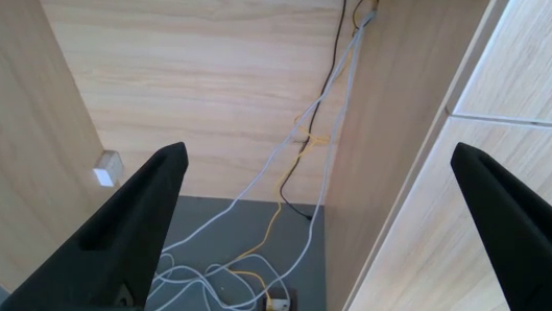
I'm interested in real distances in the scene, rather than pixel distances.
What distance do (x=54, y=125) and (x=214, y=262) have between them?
596mm

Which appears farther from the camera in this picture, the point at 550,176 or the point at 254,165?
the point at 254,165

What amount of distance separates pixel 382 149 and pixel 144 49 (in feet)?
2.182

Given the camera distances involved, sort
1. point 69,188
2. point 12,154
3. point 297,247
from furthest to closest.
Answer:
point 297,247, point 69,188, point 12,154

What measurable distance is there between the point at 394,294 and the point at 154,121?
0.823 metres

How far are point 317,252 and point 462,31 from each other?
0.930 metres

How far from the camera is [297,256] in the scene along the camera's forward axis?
115.2 cm

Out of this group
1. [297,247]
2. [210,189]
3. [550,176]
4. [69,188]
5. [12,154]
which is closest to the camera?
[550,176]

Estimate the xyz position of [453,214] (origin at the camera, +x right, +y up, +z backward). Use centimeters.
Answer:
(25.2, -8.4, -48.2)

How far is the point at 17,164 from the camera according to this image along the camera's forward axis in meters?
0.830

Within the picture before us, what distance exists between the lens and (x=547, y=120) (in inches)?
14.00

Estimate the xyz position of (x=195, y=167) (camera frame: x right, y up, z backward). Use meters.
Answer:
(-0.274, -0.045, -1.222)

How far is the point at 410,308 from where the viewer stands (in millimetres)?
729

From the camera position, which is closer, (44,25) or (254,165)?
(44,25)

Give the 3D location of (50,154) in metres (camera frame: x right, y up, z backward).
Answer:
(-0.573, 0.000, -0.933)

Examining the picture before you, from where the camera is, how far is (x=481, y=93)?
1.119 feet

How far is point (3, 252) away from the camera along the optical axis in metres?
0.815

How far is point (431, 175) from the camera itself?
431 mm

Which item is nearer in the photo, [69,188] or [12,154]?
[12,154]

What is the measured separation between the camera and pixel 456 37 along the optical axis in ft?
1.194

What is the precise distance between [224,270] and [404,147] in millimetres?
810

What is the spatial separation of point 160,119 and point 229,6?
0.419 meters

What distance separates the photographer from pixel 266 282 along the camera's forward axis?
1.096 meters
